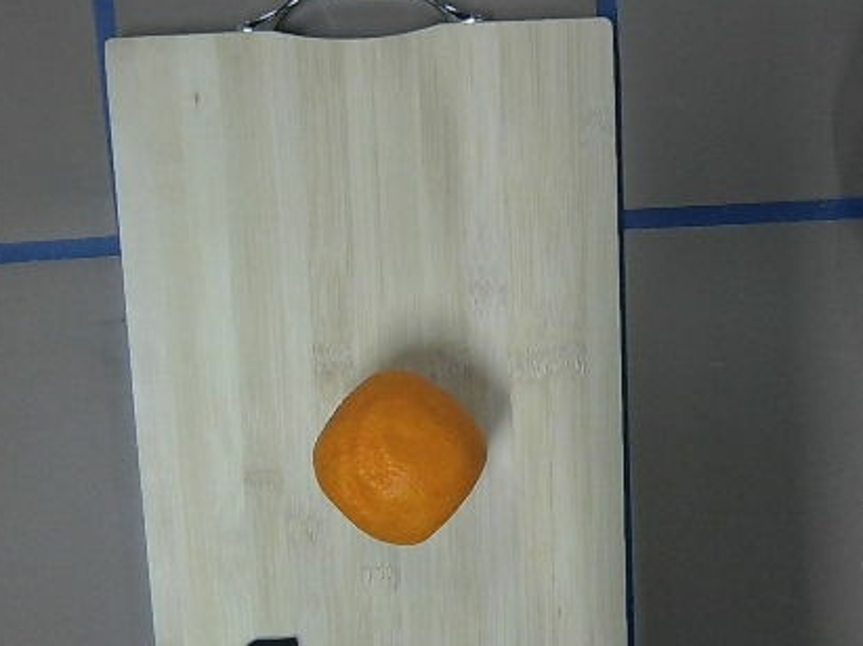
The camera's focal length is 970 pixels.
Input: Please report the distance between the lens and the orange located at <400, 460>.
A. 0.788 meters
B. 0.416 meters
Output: B
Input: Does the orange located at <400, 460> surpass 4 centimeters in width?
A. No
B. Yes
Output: B
